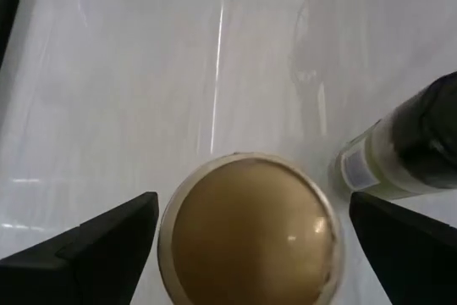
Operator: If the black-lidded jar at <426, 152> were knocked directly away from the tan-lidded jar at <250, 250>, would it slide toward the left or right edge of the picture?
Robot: Right.
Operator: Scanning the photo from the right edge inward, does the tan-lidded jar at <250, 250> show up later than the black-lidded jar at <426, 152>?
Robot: Yes.
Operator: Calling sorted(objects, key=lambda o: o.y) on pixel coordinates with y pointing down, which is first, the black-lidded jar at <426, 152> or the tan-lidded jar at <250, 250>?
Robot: The black-lidded jar.
